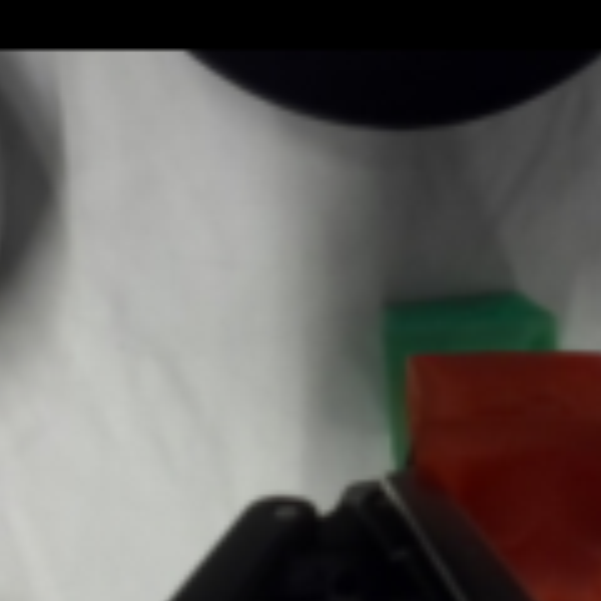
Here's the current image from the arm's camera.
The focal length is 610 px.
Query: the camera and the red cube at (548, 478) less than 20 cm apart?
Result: yes
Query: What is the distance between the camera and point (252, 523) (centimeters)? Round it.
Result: 10 cm
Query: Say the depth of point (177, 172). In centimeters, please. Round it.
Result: 24 cm
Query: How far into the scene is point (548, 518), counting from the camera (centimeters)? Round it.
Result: 11 cm
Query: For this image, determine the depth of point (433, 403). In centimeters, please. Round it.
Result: 12 cm
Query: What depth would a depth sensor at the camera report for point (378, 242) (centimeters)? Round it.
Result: 23 cm
